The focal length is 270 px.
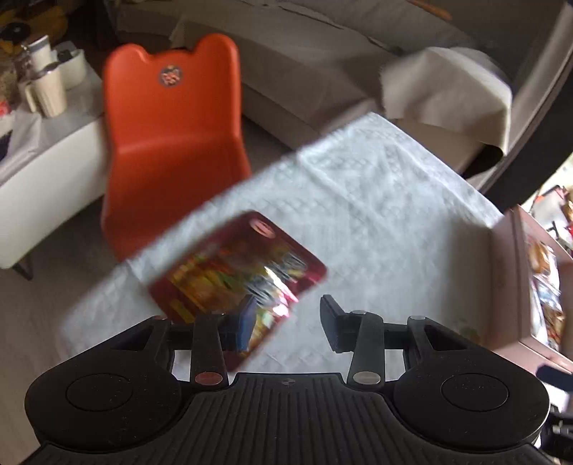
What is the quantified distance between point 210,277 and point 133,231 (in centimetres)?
34.5

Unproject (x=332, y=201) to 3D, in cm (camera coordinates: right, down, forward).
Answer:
(4.9, -3.7, 28.7)

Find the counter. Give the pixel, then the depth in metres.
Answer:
[376, 222], 0.284 metres

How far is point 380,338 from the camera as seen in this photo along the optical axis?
78mm

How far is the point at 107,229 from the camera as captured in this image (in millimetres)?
449

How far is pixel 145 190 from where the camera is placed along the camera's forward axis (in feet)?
1.678

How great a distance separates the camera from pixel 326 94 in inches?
28.21

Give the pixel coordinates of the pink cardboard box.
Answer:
[516, 286]

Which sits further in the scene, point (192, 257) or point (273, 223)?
point (273, 223)

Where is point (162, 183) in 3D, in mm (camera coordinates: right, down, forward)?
(-272, -114, 528)

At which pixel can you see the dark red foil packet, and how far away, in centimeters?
(236, 275), 21.1 centimeters

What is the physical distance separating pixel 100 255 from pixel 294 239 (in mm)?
775

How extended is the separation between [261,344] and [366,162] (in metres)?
0.262

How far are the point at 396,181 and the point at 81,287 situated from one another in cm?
89.0

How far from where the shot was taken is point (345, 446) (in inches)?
1.61

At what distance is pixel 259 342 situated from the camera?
0.623ft

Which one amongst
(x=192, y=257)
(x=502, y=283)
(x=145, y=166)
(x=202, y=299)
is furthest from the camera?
(x=145, y=166)

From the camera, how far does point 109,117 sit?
46.1 centimetres

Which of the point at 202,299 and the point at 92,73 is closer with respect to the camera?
the point at 202,299

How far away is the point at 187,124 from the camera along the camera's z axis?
1.877ft

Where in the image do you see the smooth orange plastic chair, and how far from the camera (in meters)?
(172,143), 0.582 meters
